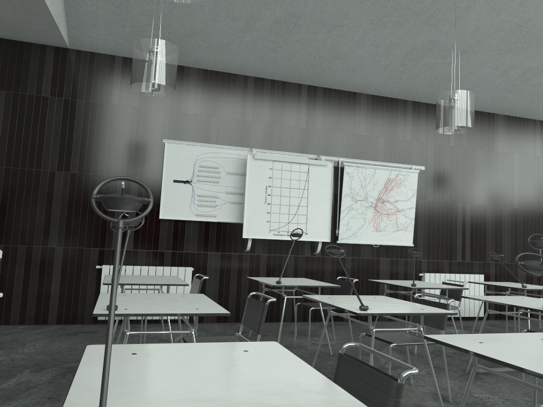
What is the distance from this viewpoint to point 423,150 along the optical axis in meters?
7.04

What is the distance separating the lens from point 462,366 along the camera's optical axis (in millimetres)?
4250

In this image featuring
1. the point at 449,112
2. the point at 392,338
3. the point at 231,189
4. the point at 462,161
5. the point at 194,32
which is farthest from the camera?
the point at 462,161

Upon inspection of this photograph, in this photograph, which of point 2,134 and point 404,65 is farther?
point 404,65

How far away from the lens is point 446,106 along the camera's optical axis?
15.2 feet

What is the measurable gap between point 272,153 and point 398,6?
91.4 inches

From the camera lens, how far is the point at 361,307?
284cm

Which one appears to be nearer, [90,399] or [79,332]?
[90,399]

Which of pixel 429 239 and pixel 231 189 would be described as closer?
pixel 231 189

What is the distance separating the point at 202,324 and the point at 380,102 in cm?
401

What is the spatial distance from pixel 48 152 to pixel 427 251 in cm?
526

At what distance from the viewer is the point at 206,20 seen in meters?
5.36

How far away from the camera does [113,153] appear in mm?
5678

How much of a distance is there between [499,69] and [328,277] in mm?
3695

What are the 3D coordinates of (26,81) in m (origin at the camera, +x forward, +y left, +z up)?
(5.47, 2.85, 1.42)

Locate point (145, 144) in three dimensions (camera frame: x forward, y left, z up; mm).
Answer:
(5802, 1560, 723)

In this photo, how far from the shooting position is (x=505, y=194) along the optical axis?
743 centimetres

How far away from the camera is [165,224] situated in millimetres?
5791

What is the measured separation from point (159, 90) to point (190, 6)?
5.84 feet

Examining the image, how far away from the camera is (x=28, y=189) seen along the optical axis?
5358 millimetres

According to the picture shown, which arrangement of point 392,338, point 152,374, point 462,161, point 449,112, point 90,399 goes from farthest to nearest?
point 462,161 → point 449,112 → point 392,338 → point 152,374 → point 90,399

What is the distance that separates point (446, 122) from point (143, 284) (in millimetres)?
3223

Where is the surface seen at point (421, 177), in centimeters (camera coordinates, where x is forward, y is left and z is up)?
(699, -223, 38)
